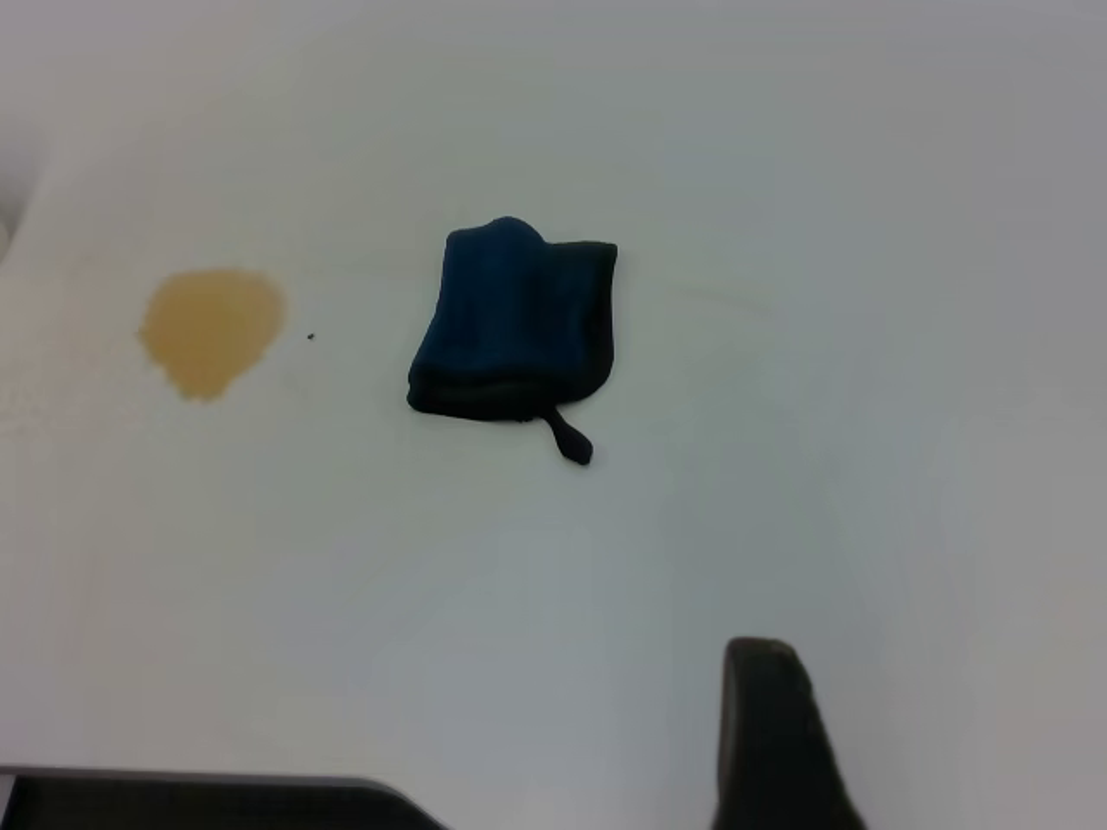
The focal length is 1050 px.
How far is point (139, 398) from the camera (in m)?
0.582
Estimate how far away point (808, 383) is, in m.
0.547
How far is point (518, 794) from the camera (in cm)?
44.9
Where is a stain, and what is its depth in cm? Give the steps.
Pixel: (211, 331)
Opposite edges: (163, 368), (260, 272)
Size in pixels = sqrt((260 - 163)^2 + (368 - 272)^2) = 136 px
Physical size: about 8.0 cm
Depth = focal length * physical size / size in pixels = 1050 * 8.0 / 136 = 61.8 cm
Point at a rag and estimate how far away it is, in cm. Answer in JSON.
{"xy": [514, 325], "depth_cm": 56.6}
